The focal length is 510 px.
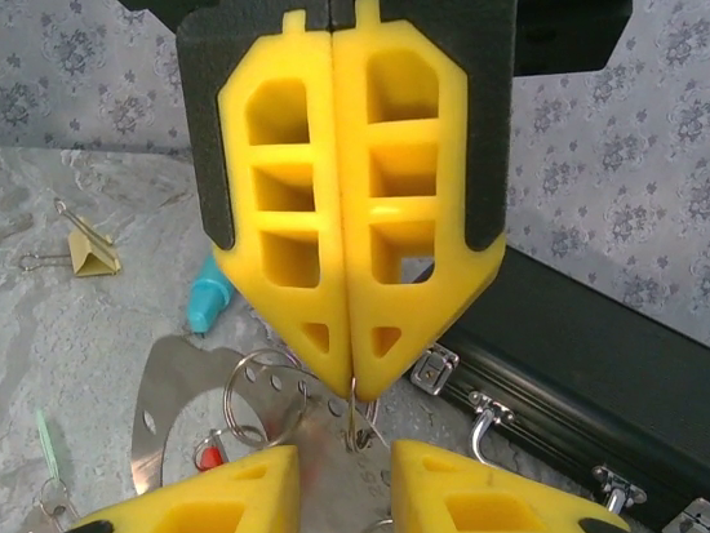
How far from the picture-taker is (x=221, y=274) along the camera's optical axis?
40.0cm

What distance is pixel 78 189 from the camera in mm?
497

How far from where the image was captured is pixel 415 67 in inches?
2.87

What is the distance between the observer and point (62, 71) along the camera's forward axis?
55.0 centimetres

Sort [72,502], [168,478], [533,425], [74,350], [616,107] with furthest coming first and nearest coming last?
[616,107] > [533,425] > [74,350] > [168,478] > [72,502]

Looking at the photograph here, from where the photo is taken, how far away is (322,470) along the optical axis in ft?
1.023

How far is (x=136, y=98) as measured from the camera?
1.998ft

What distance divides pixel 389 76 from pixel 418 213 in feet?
0.068

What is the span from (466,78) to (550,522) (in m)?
0.059

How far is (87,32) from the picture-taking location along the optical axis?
542 mm

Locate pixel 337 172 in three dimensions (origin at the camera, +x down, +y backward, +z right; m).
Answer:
(-0.014, -0.077, -0.003)

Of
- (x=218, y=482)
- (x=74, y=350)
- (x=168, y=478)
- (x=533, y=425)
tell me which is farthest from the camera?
(x=533, y=425)

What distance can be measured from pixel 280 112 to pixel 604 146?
0.657m

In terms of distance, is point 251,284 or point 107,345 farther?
point 107,345

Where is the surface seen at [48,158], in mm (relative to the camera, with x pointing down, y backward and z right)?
(-116, -530, -329)

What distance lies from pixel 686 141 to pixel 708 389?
0.986ft

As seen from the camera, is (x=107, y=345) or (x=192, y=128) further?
(x=107, y=345)

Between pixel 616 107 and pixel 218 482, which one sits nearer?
pixel 218 482

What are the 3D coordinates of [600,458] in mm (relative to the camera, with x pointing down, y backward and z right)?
(131, -341, 167)

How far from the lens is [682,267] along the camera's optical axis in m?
0.574

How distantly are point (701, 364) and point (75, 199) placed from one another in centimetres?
59.1

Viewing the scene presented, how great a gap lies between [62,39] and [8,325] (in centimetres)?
35.9

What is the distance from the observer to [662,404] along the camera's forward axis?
368 millimetres
